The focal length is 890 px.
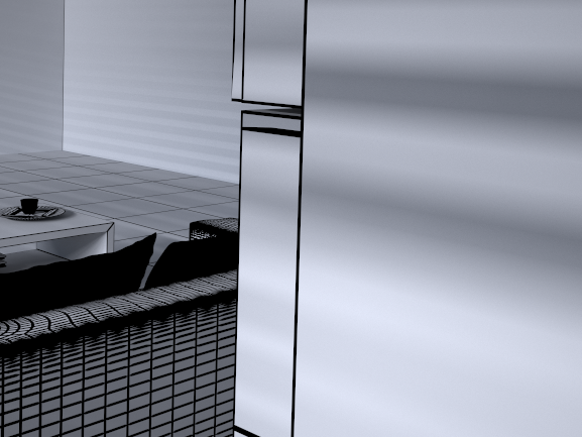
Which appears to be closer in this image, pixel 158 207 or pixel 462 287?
pixel 462 287

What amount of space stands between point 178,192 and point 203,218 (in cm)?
114

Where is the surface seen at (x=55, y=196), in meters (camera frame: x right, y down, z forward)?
(-1.86, -0.19, 7.27)

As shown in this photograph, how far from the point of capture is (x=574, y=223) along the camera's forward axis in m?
0.57

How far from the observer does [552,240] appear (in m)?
0.59

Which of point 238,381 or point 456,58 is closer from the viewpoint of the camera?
point 456,58

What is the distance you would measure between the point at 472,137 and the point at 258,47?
47cm

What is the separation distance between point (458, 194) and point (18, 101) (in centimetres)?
960

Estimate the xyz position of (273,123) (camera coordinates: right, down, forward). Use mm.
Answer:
(-20, -110, 1028)

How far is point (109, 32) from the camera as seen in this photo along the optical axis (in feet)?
30.4

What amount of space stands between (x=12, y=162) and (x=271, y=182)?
8485mm

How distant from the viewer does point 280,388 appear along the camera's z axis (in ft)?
3.51

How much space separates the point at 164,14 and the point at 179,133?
1.17m

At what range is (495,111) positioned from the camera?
1.98ft

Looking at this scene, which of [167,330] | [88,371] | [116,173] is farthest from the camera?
[116,173]

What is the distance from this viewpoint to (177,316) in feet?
8.24

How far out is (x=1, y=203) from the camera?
6.92m

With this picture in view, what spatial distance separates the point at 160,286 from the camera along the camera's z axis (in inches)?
106

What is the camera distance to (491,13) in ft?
1.95

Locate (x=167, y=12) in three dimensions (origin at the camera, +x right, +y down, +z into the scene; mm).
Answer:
(-1196, -1992, 8549)

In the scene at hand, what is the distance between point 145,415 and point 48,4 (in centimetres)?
806

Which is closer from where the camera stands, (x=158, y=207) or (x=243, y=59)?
(x=243, y=59)

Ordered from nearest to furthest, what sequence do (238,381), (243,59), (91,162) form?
(243,59)
(238,381)
(91,162)
